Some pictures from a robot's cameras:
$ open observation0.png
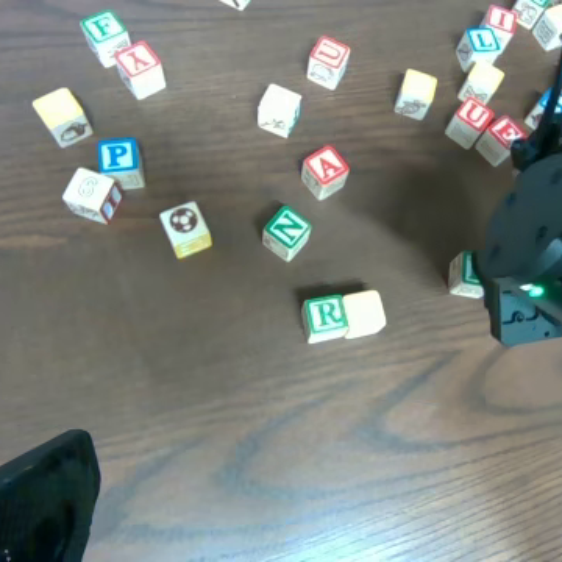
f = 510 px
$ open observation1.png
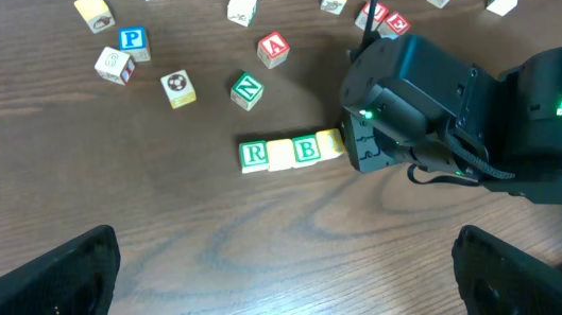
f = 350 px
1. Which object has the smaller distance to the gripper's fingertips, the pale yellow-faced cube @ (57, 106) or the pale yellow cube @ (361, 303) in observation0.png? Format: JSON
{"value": "pale yellow cube"}
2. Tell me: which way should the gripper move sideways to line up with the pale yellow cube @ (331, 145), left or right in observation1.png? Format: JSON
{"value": "right"}
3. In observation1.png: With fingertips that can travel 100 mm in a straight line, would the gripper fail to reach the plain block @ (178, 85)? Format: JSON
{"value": true}
